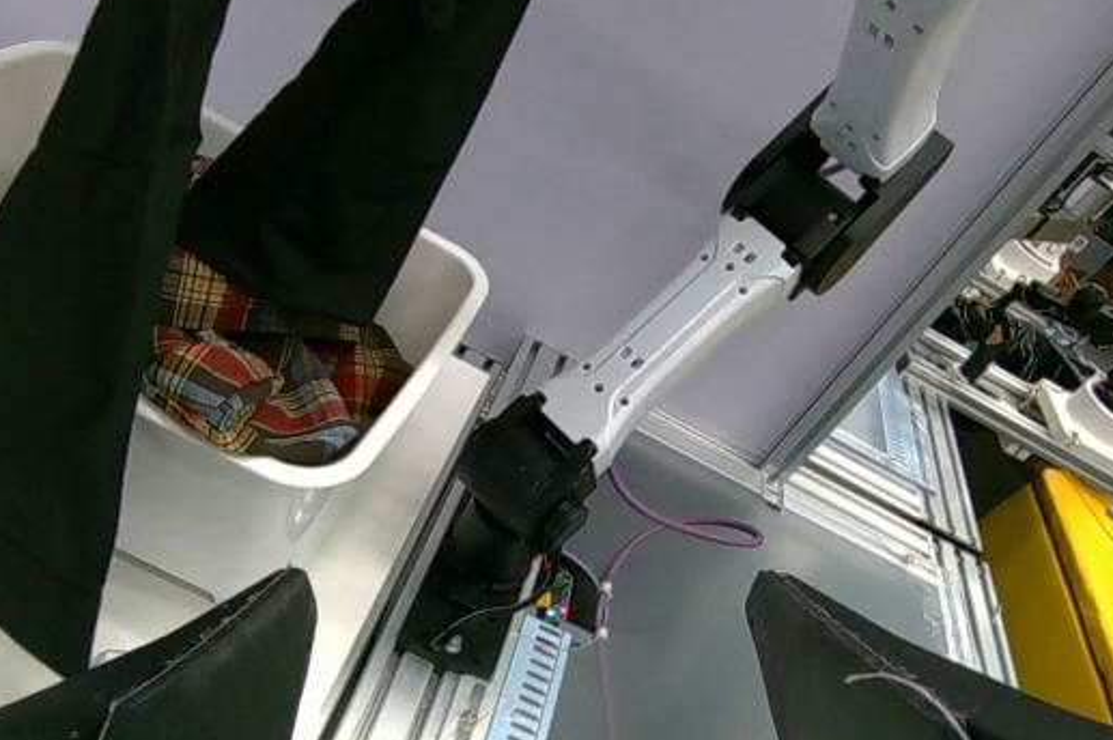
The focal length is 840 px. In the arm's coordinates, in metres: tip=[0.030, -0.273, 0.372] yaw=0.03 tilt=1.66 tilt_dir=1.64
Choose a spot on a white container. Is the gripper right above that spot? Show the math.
White container: at (216, 519)
Spot straight below the gripper: below the picture
Gap right in the picture ≈ -0.077 m
Gap up in the picture ≈ 0.215 m
Picture right, in the arm's axes = (cos(yaw), sin(yaw)) = (cos(0.03), sin(0.03)) = (1.000, 0.030)
Picture up, in the arm's axes = (-sin(yaw), cos(yaw)) = (-0.030, 1.000)
Move = gap right * picture right + gap up * picture up = -0.077 * (1.000, 0.030) + 0.215 * (-0.030, 1.000) = (-0.083, 0.213) m
Goal = tip + move = (0.030, -0.273) + (-0.083, 0.213) = (-0.053, -0.060) m
Length of the move = sqrt((-0.083)^2 + 0.213^2) = 0.229 m
Lined up (within 0.02 m)? 0.229 >= 0.02, so no
